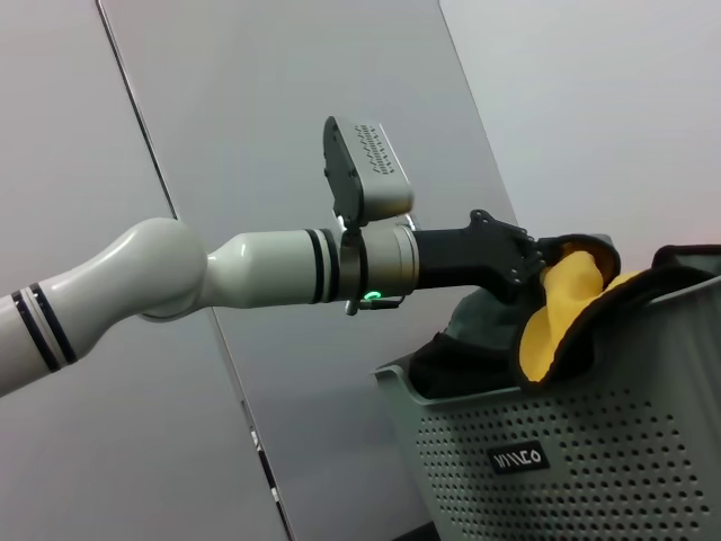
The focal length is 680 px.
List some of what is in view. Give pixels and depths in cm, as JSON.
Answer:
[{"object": "box", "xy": [586, 452], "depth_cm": 48.1}, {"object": "grey panelled wall", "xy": [283, 113], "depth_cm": 77.5}, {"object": "towel", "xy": [558, 310], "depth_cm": 45.6}]

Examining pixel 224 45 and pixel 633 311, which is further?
pixel 224 45

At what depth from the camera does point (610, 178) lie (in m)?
0.731

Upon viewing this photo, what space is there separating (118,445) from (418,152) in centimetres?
46.9

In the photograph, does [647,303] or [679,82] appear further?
[679,82]

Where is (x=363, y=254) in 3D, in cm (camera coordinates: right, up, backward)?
(-0.3, 1.2, -45.1)

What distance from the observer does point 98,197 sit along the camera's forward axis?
70.3 centimetres

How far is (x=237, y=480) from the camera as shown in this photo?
0.699m

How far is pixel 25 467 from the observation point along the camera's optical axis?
64.1 cm

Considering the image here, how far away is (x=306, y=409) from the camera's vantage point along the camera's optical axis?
2.408 feet

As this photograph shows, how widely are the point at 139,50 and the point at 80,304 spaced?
0.434 m

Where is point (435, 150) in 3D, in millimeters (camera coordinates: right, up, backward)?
(83, 151, -845)

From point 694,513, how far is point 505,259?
203 millimetres

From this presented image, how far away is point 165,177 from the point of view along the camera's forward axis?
0.726 m

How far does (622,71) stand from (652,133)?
0.250ft

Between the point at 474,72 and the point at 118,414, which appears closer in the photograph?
the point at 118,414

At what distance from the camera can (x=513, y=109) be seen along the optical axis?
847 millimetres

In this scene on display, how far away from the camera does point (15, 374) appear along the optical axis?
386 mm
